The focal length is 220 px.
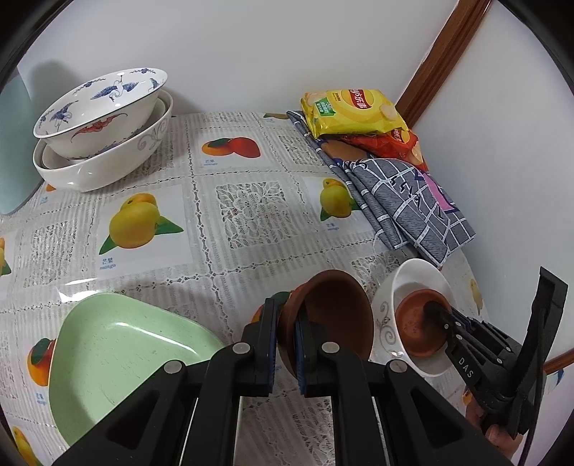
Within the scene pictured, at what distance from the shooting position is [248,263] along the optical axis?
205mm

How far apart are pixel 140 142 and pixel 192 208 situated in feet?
0.299

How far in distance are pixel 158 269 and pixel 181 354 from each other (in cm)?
7.8

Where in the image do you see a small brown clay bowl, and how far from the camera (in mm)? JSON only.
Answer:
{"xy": [330, 315], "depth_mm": 129}

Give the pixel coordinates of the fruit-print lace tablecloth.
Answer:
[236, 208]

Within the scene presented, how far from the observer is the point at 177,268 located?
17.9cm

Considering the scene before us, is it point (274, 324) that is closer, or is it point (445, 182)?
point (274, 324)

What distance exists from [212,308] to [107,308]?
89mm

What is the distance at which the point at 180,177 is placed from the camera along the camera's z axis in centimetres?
22.6

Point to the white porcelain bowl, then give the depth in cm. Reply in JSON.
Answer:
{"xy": [384, 315], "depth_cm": 16.5}

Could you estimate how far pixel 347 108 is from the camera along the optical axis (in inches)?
12.05

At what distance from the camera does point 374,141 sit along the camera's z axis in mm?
355

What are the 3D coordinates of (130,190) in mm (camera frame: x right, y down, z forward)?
(-169, -66, 196)

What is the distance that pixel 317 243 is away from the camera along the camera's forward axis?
0.796 ft

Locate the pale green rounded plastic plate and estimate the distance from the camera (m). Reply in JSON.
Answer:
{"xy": [118, 362], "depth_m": 0.116}

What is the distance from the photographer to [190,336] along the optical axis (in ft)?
0.435

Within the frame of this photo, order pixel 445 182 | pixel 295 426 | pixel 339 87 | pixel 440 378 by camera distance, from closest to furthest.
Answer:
pixel 295 426 < pixel 440 378 < pixel 339 87 < pixel 445 182

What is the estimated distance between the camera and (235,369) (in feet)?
0.217

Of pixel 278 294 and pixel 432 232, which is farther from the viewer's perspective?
pixel 432 232

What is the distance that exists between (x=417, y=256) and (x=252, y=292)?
24.2 centimetres

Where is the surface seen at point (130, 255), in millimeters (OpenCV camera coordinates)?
(-140, 5, 167)
